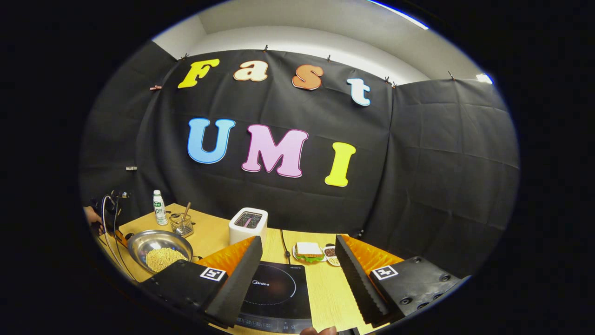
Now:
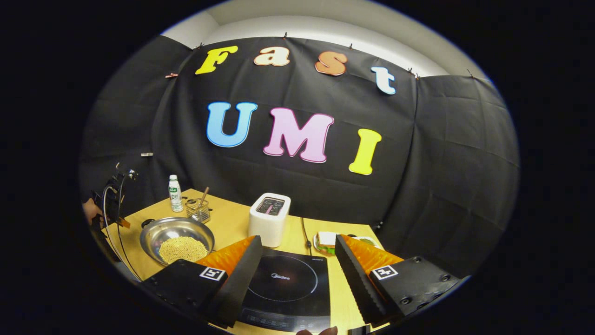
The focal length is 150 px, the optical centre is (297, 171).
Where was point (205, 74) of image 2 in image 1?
[187, 88]
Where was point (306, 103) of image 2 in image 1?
[281, 119]
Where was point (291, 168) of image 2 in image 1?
[268, 183]
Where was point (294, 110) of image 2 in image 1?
[270, 127]
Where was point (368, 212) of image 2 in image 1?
[347, 221]
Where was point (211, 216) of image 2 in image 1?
[194, 229]
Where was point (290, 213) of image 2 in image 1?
[268, 226]
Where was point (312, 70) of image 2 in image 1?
[288, 85]
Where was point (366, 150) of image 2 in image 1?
[340, 162]
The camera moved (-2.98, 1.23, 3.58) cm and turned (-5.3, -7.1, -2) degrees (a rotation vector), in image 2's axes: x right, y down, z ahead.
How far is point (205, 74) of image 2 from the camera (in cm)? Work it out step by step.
Same point in image 1: (187, 88)
Lens distortion: too large to triangulate
Depth: about 68.8 cm
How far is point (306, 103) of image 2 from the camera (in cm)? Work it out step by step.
Same point in image 1: (281, 119)
Lens distortion: too large to triangulate
Depth: about 83.0 cm
